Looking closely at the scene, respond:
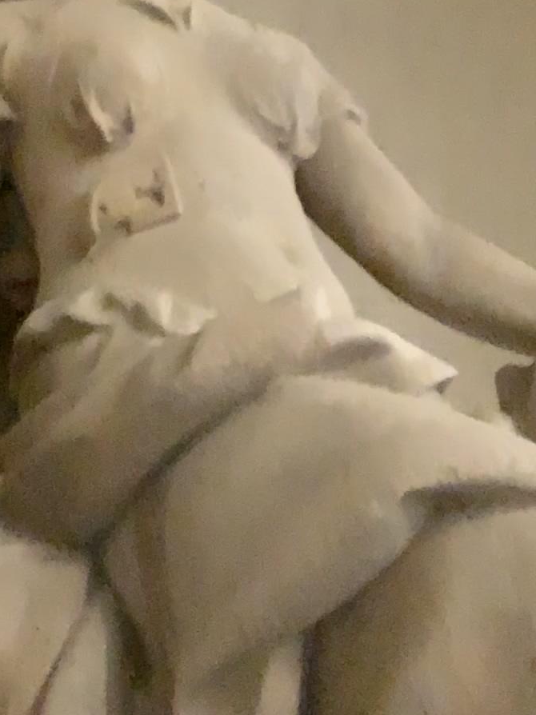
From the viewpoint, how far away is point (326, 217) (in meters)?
2.69

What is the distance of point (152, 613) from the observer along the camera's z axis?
5.50 ft

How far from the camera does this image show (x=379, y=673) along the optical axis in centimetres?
142

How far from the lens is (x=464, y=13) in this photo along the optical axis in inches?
151

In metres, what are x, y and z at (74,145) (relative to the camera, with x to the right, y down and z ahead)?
(-0.36, -0.39, 2.37)

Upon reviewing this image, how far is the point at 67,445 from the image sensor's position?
1744 millimetres

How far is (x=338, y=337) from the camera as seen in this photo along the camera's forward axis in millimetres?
1794

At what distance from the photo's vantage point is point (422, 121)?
3710mm

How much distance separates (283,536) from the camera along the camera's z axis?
148 cm

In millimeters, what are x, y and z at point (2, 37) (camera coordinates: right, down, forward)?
(-521, -626, 2511)

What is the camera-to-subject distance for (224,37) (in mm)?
2556
